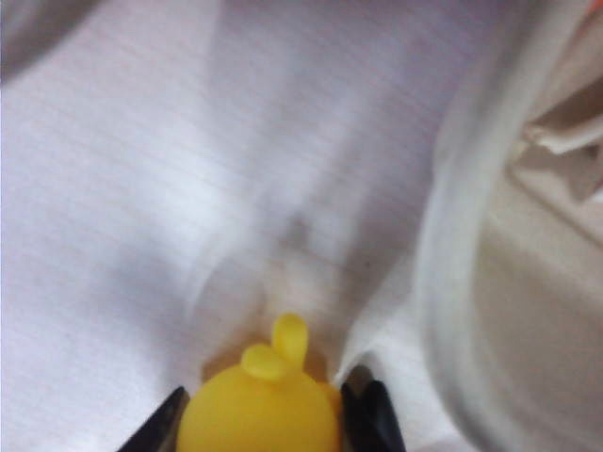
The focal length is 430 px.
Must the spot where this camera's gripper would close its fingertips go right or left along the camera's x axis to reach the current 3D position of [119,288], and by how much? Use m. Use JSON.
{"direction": "left", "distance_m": 0.032}

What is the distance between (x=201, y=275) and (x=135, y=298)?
0.052 ft

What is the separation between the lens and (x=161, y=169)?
0.280 ft

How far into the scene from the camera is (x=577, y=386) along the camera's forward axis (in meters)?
0.114

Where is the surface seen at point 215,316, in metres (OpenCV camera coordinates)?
(-0.021, 0.021, 0.099)

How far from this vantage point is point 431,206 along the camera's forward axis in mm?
92

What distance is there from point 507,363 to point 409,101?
0.235ft

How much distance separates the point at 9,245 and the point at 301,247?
0.061m

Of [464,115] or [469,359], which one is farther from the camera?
[469,359]

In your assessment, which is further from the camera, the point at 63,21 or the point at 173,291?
the point at 173,291

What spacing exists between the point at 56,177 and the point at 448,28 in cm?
8.0

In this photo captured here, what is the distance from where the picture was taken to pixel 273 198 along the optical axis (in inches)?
3.51

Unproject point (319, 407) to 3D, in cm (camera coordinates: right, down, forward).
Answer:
(0.3, 3.6, 8.4)

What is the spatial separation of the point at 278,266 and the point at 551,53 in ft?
0.223

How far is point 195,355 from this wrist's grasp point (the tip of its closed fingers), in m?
0.020

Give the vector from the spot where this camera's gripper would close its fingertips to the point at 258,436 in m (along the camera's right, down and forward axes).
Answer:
(0.000, 0.001, -0.019)

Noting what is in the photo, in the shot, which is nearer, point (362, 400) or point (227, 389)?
point (227, 389)

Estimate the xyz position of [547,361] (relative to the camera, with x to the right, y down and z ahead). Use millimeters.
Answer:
(61, 35, 110)

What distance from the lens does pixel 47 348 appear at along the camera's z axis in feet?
0.327

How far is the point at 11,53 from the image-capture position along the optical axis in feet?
0.248

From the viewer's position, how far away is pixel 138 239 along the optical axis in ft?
0.297

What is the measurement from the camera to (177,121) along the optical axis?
0.269ft

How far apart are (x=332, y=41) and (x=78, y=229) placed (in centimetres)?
6.3

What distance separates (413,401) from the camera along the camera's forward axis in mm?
113

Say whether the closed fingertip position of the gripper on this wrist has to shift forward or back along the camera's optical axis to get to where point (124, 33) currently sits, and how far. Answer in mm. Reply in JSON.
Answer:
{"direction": "back", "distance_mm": 20}
